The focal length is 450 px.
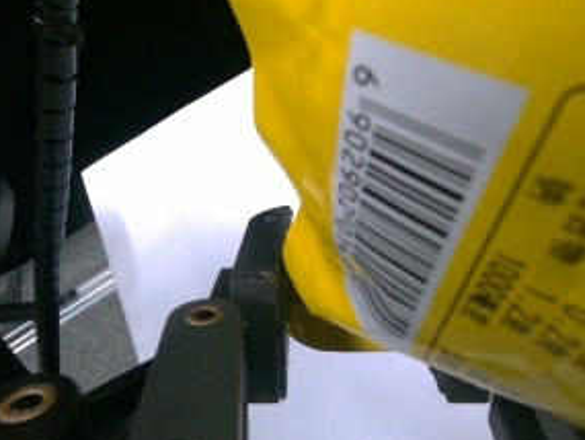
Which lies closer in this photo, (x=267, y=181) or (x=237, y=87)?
(x=267, y=181)

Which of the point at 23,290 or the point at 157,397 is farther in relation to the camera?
the point at 23,290

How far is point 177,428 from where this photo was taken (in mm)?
55

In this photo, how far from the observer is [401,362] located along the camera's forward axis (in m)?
0.204

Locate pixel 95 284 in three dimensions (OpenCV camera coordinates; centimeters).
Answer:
(-54.0, 17.8, 124.8)

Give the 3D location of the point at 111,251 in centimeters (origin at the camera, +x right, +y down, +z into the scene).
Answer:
(-12.7, 2.3, 32.1)

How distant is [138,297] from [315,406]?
5.46 inches

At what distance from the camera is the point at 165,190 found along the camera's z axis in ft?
1.115

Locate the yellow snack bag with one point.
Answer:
(534, 169)

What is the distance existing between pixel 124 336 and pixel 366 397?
1.071 meters

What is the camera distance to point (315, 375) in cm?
21.5

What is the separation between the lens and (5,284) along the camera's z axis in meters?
1.330

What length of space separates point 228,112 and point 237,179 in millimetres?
83

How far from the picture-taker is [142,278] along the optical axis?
0.294 meters

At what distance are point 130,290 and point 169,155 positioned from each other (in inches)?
4.81

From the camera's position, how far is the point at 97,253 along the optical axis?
1.292m

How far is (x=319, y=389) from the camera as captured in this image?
0.210 metres

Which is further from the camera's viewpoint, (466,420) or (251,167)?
(251,167)
